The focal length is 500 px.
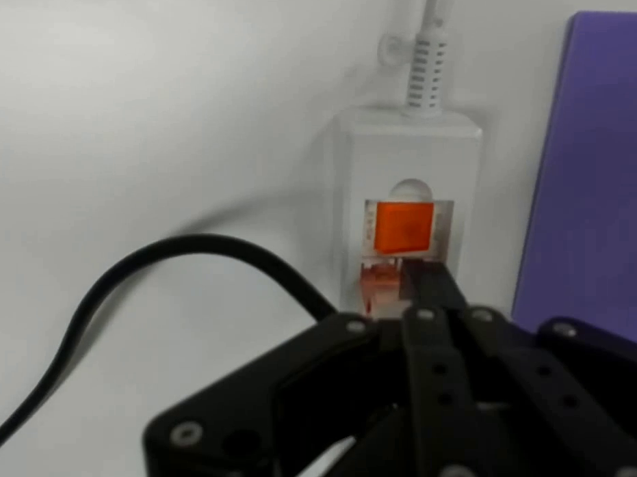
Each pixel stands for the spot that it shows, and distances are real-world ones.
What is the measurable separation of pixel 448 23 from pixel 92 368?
0.758ft

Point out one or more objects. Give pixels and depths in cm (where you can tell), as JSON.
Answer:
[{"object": "clear cover", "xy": [380, 283]}, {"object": "orange switch", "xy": [403, 227], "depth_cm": 18.5}]

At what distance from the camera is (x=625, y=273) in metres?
0.25

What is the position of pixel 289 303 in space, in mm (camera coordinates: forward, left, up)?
(246, 14, -32)

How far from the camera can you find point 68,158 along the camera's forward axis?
0.21 meters

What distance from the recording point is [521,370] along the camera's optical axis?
0.10m

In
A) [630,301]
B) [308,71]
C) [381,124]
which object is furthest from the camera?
[630,301]

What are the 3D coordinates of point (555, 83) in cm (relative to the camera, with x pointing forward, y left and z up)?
(21.0, -10.1, 6.6)

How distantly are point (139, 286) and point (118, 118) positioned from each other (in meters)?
0.08

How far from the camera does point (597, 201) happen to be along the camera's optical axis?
0.23 metres

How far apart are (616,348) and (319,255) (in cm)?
14.3

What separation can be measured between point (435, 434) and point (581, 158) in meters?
0.19

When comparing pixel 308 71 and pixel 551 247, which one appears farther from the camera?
pixel 551 247

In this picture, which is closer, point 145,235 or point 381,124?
point 381,124

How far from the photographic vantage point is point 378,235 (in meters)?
0.19

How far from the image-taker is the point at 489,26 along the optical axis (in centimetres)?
20.0

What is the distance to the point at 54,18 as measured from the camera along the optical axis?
0.19m

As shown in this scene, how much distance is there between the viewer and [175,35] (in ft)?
0.64
